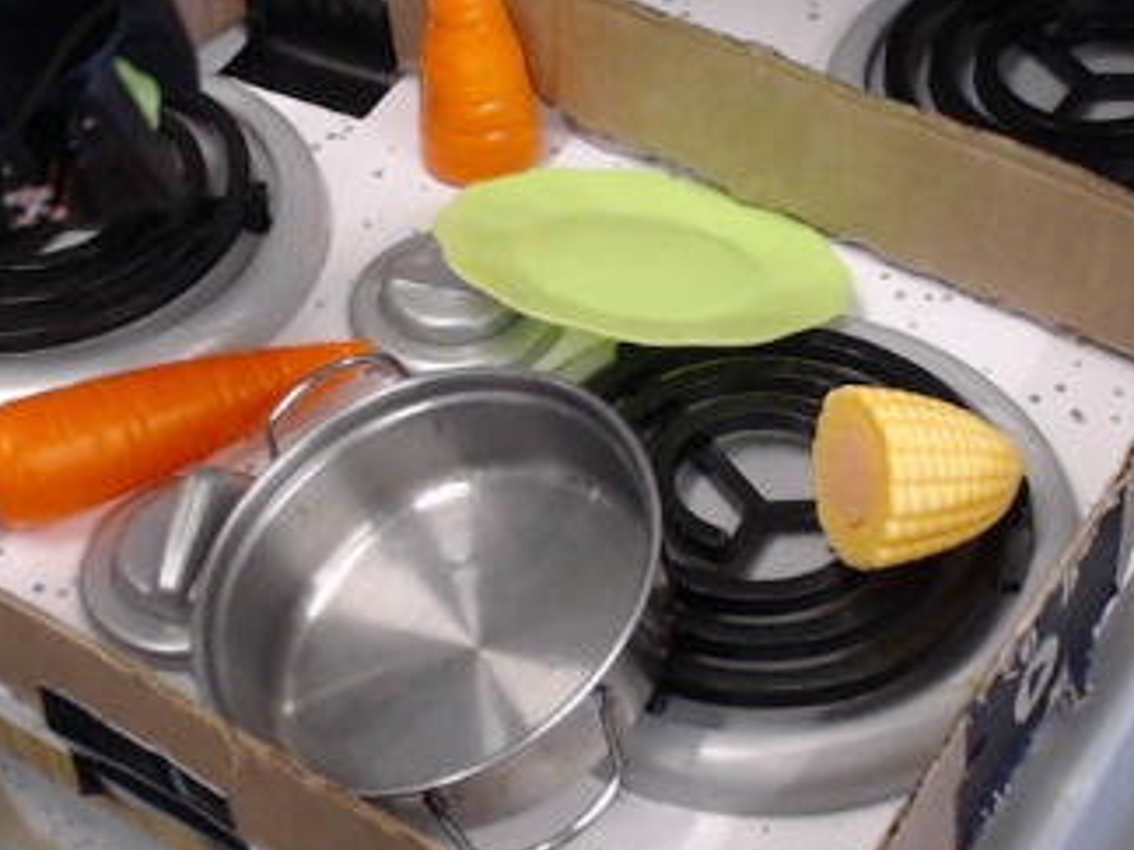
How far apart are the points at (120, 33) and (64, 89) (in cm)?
5.5
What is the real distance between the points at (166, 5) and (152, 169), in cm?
4.5
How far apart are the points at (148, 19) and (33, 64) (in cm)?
6.6
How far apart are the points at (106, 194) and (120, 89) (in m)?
0.04
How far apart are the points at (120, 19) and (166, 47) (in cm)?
1.3
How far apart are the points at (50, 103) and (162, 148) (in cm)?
3.6
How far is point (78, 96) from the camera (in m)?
0.45
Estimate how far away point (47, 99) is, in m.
0.45
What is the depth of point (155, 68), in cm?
51.1
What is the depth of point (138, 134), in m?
0.47
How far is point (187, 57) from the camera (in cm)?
50.9
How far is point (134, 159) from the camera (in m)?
0.47
